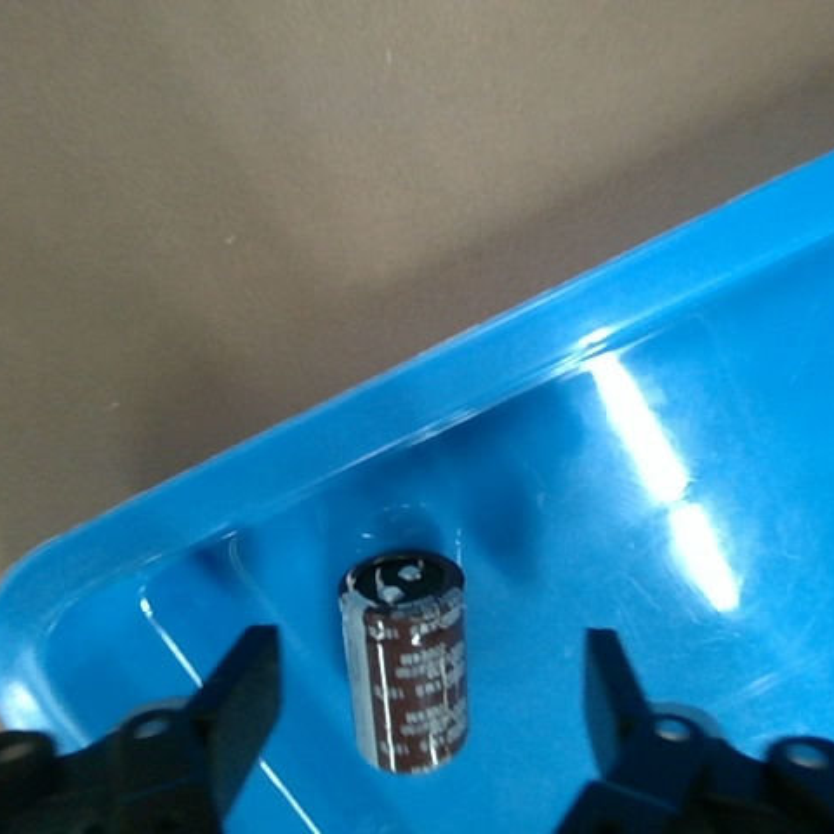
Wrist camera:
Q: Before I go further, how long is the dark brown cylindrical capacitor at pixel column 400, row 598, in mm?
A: 51 millimeters
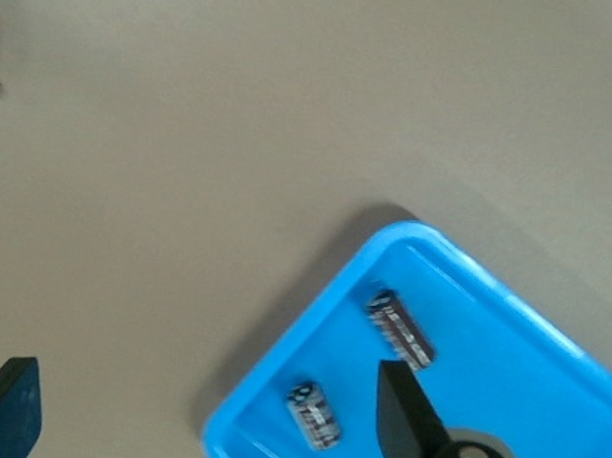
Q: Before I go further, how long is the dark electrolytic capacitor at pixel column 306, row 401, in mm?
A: 53 millimeters
